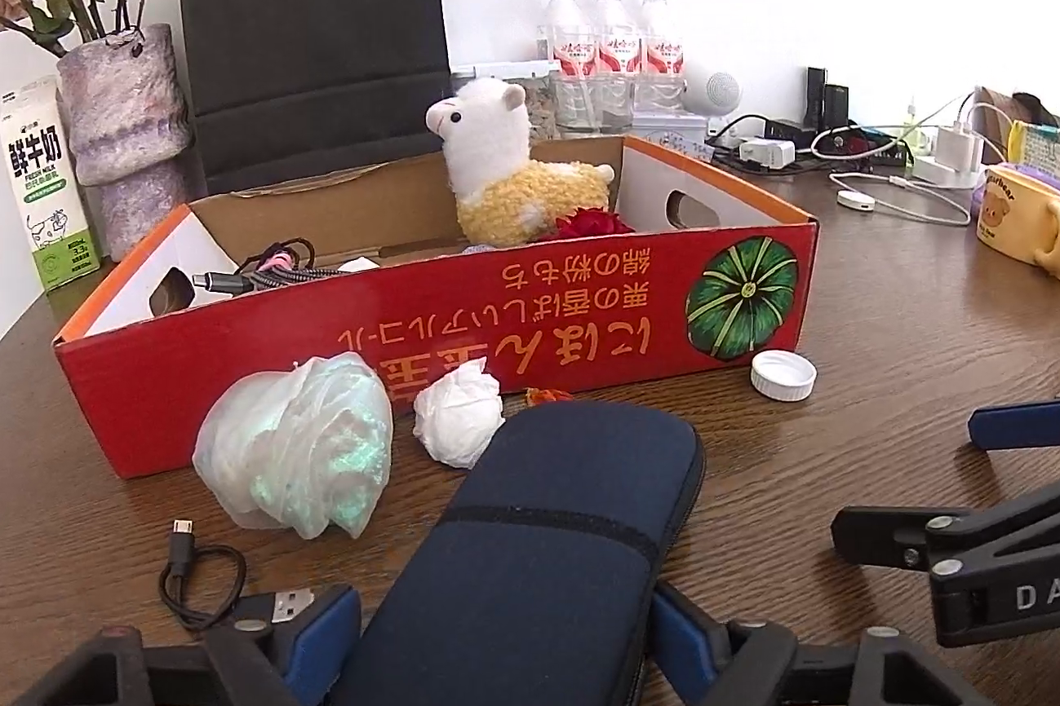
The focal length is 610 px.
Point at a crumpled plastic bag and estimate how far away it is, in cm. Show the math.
Position in the image: (300, 454)
Endpoints: (289, 370), (295, 532)
Span in the image = √((295 − 289)² + (532 − 370)²) = 162 px
Physical span ≈ 5.0 cm
Distance from the camera = focal length × physical span ÷ span in the image = 610 × 5.0 ÷ 162 = 18.8 cm
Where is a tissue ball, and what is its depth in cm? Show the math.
Position in the image: (459, 417)
Endpoints: (422, 445), (498, 393)
Span in the image = √((498 − 422)² + (445 − 393)²) = 92 px
Physical span ≈ 3.4 cm
Distance from the camera = focal length × physical span ÷ span in the image = 610 × 3.4 ÷ 92 = 22.5 cm
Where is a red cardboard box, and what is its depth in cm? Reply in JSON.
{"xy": [427, 332], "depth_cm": 22.5}
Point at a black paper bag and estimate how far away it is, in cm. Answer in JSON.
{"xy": [312, 38], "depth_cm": 46.3}
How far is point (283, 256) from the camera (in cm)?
30.0
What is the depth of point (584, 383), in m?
0.257
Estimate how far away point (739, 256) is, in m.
0.233
